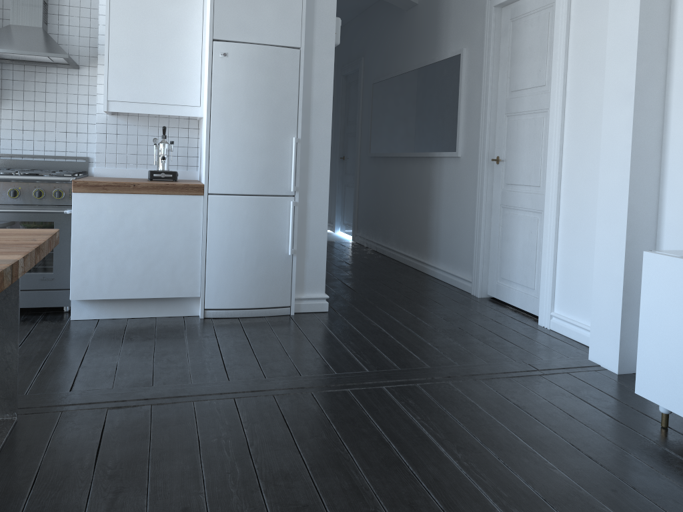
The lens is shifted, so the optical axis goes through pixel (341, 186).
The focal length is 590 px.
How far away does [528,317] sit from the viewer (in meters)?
4.20

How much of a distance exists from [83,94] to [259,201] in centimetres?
164

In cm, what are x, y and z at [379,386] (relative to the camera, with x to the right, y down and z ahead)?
(18, 95, 278)

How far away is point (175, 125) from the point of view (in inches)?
173

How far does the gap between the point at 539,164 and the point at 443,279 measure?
165 centimetres

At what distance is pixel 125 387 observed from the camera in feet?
8.73

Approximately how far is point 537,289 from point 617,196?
1.27m

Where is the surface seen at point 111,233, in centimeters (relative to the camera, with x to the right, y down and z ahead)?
(-143, 30, 366)

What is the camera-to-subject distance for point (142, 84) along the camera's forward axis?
13.0 feet

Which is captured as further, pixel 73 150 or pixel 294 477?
pixel 73 150

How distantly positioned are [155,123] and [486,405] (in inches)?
119

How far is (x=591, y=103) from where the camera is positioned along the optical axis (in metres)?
3.62

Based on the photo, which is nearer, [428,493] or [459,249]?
[428,493]

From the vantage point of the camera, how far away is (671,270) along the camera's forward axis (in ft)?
7.69

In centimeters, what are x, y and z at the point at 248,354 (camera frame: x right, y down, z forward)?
(-50, 91, 317)

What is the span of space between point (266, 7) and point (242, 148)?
37.1 inches

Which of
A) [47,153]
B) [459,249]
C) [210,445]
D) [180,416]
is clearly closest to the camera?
[210,445]

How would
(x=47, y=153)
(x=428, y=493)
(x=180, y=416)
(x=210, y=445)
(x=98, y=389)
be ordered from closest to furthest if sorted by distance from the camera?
1. (x=428, y=493)
2. (x=210, y=445)
3. (x=180, y=416)
4. (x=98, y=389)
5. (x=47, y=153)

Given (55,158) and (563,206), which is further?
(55,158)

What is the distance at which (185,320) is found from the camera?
3.78 metres

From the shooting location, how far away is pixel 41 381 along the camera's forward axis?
8.81ft

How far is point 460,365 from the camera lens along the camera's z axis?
314cm

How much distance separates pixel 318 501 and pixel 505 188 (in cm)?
326
